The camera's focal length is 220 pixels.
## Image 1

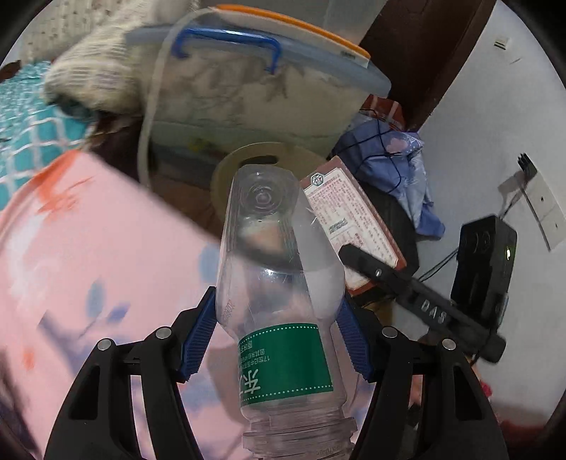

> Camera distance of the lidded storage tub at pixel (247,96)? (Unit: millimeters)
284
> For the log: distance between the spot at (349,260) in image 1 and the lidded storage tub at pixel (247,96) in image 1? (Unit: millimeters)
288
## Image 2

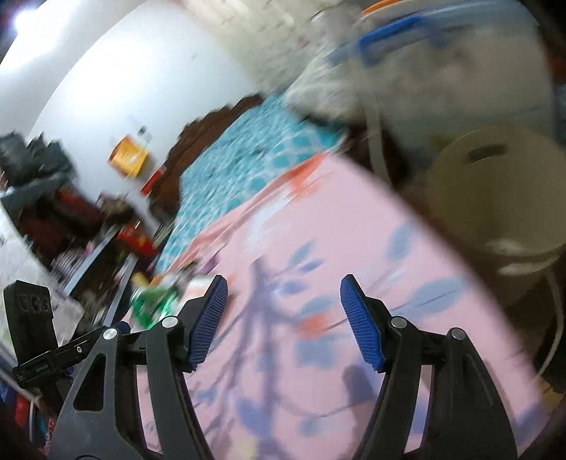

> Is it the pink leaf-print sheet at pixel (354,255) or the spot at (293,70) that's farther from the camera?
spot at (293,70)
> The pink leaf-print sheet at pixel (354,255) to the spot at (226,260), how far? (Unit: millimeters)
283
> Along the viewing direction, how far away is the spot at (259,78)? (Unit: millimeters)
1977
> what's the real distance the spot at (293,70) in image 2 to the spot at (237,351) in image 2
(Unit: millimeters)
1896
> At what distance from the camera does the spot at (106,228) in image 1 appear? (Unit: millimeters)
194
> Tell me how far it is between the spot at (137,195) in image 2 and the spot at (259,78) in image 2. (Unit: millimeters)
1895
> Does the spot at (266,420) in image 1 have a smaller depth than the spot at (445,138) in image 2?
yes
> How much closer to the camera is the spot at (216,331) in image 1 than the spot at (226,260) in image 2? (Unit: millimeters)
250
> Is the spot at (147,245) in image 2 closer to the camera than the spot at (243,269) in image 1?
no
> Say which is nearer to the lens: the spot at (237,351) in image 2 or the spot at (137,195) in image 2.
spot at (237,351) in image 2
